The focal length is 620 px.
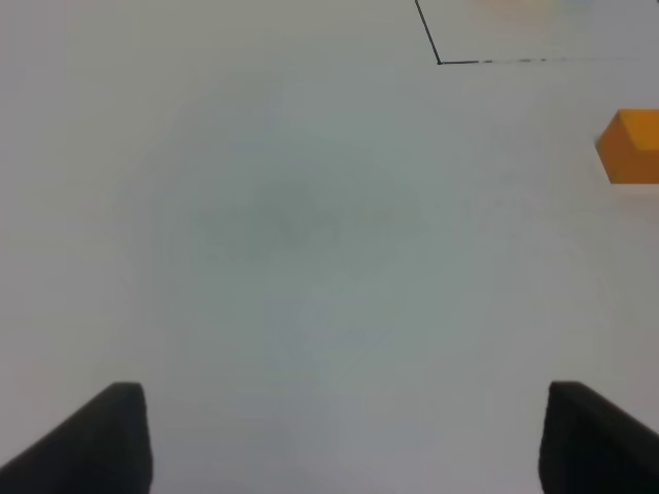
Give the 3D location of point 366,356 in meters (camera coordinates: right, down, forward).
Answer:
(0.017, 0.059, 0.348)

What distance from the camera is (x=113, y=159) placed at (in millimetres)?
422

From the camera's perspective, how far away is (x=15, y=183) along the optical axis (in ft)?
1.318

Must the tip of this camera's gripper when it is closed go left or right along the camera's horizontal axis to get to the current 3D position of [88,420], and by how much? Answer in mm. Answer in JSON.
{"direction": "left", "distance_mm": 43}

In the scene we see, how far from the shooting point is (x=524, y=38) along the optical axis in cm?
54.2

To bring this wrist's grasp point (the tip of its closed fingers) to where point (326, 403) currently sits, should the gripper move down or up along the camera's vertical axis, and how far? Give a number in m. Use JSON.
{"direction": "down", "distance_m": 0.050}

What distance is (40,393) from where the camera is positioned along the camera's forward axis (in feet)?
1.045

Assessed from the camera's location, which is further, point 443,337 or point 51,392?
point 443,337

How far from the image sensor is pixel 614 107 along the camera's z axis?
0.499m

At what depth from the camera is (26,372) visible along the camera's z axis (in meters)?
0.325

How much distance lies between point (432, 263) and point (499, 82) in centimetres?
19.6

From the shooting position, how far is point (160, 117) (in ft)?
1.473

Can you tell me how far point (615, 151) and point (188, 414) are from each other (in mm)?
340

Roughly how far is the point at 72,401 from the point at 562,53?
461mm

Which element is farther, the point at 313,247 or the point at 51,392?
the point at 313,247

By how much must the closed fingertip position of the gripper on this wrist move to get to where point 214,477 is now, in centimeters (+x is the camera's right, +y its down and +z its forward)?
(-6.1, 7.8, 17.7)

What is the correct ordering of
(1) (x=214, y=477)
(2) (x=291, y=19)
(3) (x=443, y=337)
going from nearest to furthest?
(1) (x=214, y=477), (3) (x=443, y=337), (2) (x=291, y=19)

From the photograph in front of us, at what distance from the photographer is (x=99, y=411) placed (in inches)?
4.09

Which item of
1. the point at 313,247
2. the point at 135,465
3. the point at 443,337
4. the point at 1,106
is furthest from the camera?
the point at 1,106

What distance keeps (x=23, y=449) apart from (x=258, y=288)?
144 millimetres

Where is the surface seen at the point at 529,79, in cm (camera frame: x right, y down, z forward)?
(15.8, -13.9, 51.0)

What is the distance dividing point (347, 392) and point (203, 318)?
91 millimetres

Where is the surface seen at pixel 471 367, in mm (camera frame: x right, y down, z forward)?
(76, 65, 350)

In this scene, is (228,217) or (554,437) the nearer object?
(554,437)

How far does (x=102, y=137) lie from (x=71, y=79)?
0.221 feet

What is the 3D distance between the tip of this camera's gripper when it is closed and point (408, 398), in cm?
22.0

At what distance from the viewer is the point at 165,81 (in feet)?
1.552
